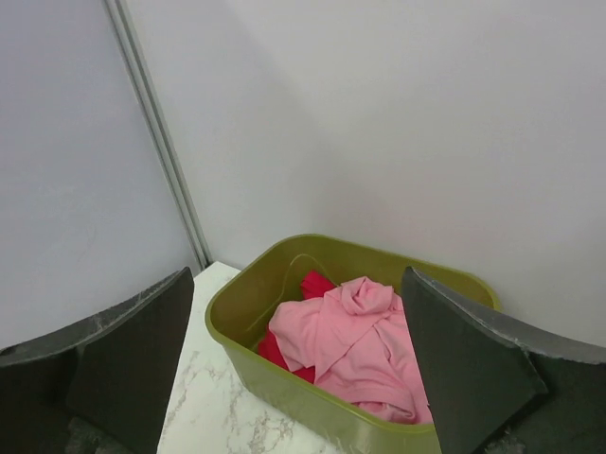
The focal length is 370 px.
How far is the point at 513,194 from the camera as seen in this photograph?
0.440m

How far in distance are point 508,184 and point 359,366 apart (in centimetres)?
32.0

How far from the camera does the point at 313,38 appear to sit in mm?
491

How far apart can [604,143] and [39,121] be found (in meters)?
0.805

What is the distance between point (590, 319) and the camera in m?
0.462

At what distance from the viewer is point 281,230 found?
2.449 feet

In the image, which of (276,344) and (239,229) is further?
(239,229)

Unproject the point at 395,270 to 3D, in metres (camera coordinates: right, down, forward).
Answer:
(0.155, 0.071, 0.610)

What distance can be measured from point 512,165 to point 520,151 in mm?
19

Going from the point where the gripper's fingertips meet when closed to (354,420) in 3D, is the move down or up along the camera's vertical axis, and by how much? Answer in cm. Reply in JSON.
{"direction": "down", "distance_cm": 19.5}

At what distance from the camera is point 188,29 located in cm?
61.3

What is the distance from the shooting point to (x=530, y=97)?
0.381 m

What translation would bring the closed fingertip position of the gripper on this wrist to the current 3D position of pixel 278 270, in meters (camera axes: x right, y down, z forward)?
(-0.040, 0.060, 0.547)

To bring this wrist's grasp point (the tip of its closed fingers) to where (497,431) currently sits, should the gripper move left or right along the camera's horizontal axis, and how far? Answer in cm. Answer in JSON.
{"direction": "right", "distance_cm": 4.4}

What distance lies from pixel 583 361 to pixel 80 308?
878 millimetres

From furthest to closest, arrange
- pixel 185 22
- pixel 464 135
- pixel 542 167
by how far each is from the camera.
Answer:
1. pixel 185 22
2. pixel 464 135
3. pixel 542 167

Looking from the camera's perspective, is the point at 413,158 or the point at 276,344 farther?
the point at 276,344

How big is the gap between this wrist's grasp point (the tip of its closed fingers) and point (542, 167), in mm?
383

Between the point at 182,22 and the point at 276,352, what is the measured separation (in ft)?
1.889

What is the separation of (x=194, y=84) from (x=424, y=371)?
0.673 metres

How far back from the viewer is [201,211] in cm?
89.5

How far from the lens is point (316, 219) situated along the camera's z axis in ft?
2.198

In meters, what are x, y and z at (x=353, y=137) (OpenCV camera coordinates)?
(0.075, -0.130, 0.533)

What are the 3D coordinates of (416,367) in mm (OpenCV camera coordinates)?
(163, 198, 522)

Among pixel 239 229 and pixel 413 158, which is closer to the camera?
pixel 413 158

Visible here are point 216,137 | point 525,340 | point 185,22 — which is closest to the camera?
point 525,340

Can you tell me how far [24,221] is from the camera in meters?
0.647
